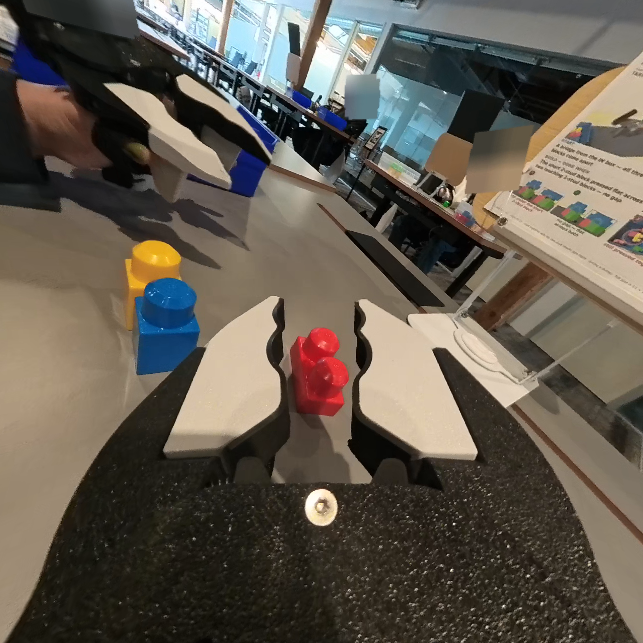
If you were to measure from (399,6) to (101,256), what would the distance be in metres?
6.641

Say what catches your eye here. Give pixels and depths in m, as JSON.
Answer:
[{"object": "red two-stud block", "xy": [318, 375], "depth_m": 0.190}, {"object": "grey worktop", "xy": [69, 417], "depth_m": 0.137}]

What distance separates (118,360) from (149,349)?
0.028 meters

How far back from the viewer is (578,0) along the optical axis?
2.817 m

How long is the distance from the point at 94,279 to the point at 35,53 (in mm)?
154

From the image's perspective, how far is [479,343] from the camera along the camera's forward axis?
43.2cm

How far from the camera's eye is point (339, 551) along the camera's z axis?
43 millimetres

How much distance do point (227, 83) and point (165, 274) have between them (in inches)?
251.68

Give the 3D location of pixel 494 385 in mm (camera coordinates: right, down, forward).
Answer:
(236, 87, 367)

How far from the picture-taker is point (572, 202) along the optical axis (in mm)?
337

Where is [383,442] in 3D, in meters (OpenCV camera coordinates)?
(0.015, 0.030, 0.067)

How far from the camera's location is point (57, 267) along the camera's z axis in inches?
7.83

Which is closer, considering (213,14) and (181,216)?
(181,216)

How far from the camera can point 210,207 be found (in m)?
0.385

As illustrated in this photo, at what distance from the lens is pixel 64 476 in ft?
0.397

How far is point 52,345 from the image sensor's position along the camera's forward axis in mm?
158

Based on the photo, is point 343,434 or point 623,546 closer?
point 343,434

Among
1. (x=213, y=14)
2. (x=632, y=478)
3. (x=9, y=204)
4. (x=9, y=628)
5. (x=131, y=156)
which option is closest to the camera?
(x=9, y=628)
